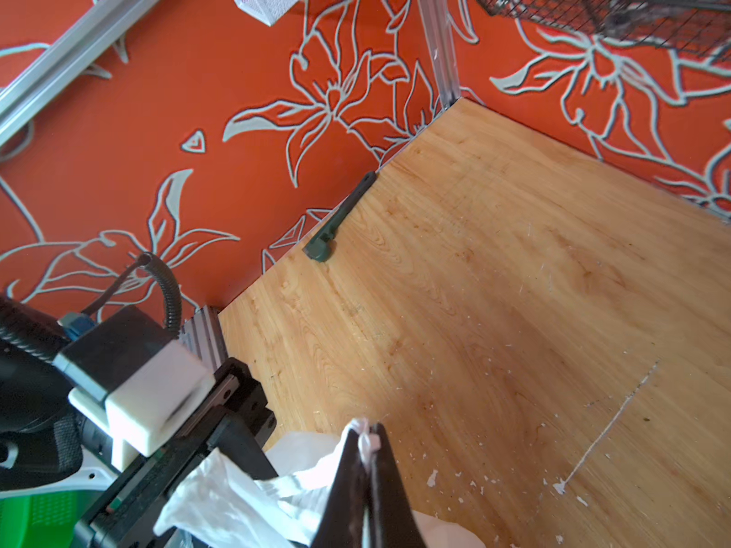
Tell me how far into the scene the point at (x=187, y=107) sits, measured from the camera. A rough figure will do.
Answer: 49 centimetres.
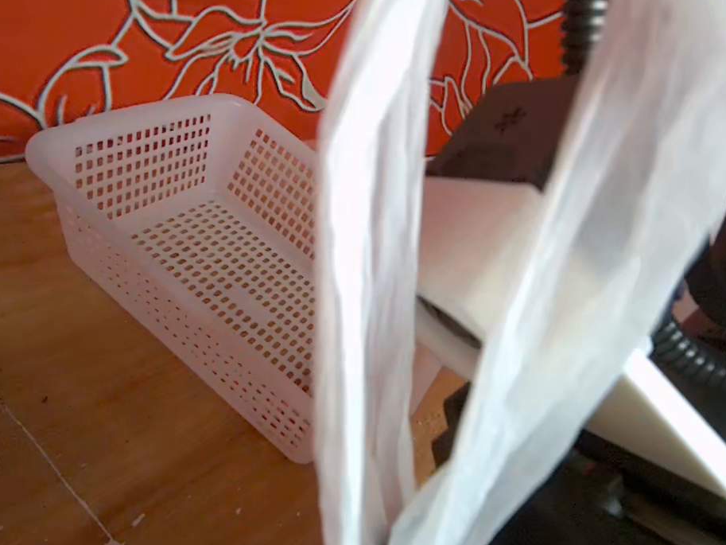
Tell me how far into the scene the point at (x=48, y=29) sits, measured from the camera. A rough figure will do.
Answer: 50 centimetres.
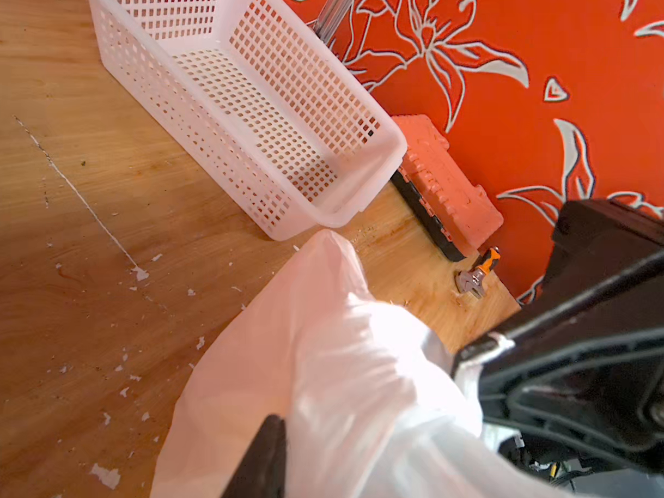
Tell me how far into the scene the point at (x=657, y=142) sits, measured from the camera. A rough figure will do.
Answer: 54 centimetres.
